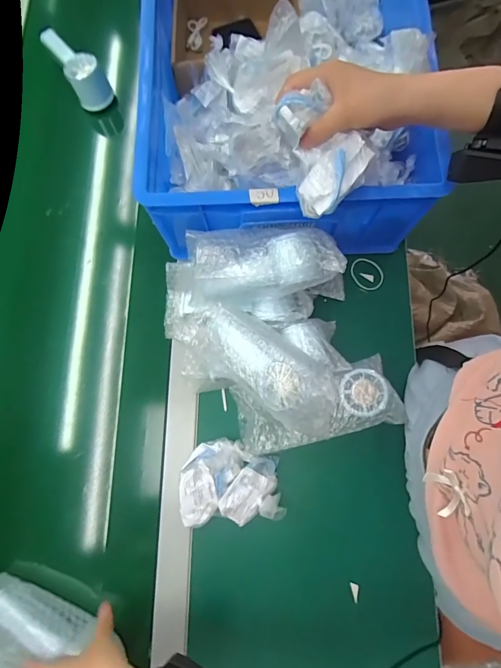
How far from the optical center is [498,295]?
50.48 inches

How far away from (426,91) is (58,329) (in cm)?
96.9

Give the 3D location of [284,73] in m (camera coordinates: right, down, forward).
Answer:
(0.032, -0.250, 0.361)

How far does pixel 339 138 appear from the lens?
352mm

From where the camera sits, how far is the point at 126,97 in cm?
63.7

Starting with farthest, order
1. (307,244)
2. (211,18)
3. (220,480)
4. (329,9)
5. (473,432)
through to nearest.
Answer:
(211,18) → (329,9) → (220,480) → (307,244) → (473,432)

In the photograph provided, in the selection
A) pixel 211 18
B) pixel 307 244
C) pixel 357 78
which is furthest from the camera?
pixel 211 18

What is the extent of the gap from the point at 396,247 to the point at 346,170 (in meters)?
0.23

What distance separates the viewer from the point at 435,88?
0.33 meters

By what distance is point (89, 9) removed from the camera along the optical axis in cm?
98.9

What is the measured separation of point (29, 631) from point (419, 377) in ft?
1.75

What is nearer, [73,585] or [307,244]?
[307,244]

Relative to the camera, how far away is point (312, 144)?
1.201 feet

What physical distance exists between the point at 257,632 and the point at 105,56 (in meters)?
1.40

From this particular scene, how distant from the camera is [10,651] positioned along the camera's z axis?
1.371 ft

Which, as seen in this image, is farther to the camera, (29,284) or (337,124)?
(29,284)

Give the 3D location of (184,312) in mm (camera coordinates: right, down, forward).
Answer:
(-90, -30, 512)

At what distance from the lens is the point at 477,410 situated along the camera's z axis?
0.847 feet

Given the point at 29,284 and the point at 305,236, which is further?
the point at 29,284

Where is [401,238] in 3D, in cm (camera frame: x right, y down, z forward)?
(21.1, -13.3, 52.3)

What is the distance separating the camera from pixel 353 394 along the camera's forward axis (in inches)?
17.79

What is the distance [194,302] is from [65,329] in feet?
2.20

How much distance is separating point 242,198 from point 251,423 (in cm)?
26.2
